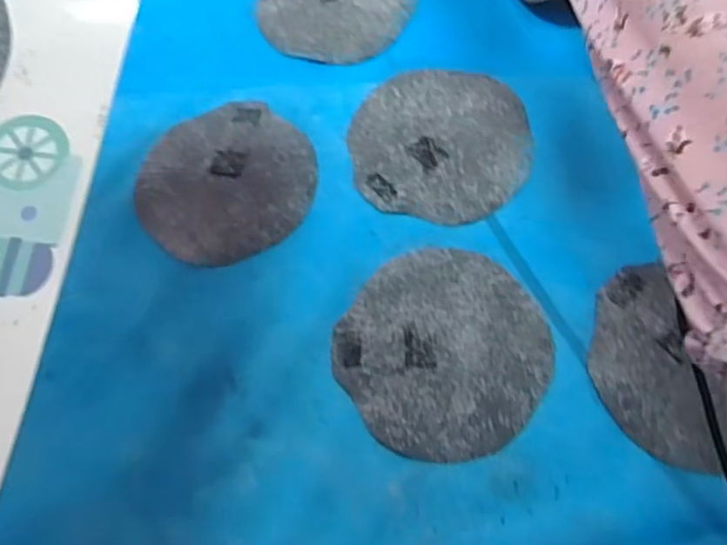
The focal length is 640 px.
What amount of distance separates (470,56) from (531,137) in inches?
3.82

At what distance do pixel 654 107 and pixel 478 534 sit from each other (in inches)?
10.83

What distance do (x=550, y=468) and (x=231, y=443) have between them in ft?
0.70

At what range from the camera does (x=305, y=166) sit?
52.2cm

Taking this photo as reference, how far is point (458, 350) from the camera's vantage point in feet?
1.47

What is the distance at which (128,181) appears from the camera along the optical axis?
0.53 m

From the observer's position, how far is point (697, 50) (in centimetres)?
25.2

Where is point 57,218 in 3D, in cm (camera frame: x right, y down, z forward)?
(-15.0, -2.7, 31.3)

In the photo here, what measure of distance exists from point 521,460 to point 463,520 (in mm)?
53

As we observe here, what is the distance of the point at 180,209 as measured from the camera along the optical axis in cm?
51.9

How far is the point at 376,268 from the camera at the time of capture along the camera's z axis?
478 mm

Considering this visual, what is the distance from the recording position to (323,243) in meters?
0.49

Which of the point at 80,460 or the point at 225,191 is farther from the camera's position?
the point at 225,191

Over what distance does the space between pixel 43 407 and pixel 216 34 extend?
1.150 ft

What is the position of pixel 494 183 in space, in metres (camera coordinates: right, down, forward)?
(0.104, -0.070, 0.501)

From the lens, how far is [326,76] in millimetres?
558

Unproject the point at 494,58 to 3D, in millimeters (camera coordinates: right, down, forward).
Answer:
(112, -184, 543)

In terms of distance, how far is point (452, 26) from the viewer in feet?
1.84

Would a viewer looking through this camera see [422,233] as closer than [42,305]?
No

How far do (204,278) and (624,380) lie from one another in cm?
31.4

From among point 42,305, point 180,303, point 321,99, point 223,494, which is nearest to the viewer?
point 42,305

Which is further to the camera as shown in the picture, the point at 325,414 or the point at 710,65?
the point at 325,414

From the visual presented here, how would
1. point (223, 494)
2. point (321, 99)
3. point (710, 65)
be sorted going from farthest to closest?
point (321, 99)
point (223, 494)
point (710, 65)
